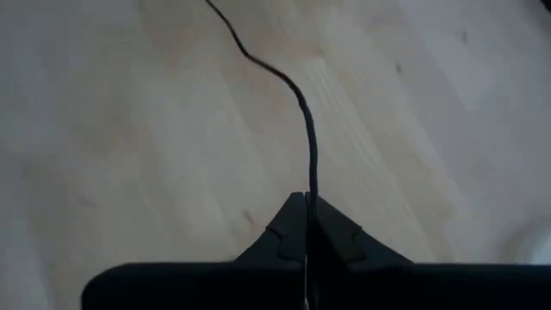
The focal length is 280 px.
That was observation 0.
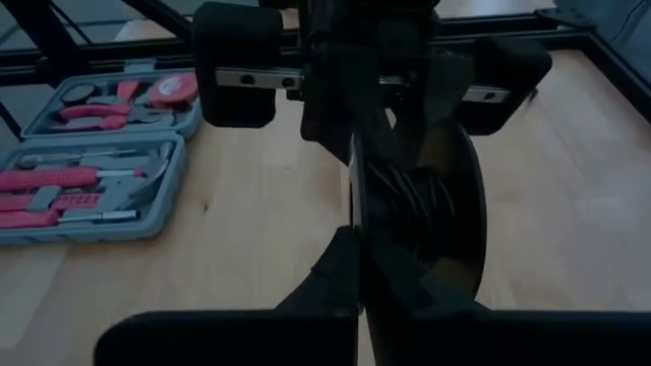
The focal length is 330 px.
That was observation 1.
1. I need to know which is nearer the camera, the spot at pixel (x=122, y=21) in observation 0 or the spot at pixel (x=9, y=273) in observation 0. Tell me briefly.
The spot at pixel (x=9, y=273) in observation 0, it seems.
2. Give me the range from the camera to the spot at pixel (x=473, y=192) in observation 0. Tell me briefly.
The depth is 0.212 meters.
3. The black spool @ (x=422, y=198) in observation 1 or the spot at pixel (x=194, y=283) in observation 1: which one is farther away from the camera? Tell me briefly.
The spot at pixel (x=194, y=283) in observation 1 is further away.
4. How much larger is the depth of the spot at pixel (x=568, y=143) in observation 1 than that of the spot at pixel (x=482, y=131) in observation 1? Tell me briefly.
Depth difference is 0.127 meters.
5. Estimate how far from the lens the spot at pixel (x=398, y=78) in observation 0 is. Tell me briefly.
0.232 meters from the camera.
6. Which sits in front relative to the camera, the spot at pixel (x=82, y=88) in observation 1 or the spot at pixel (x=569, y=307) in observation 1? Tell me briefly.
The nearer one is the spot at pixel (x=569, y=307) in observation 1.
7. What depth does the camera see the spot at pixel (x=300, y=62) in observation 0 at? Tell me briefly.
0.232 meters or so.
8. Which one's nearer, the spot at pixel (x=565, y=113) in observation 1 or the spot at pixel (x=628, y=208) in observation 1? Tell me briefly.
Closer: the spot at pixel (x=628, y=208) in observation 1
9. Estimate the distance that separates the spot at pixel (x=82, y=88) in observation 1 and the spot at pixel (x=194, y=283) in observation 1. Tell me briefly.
The distance is about 0.322 meters.
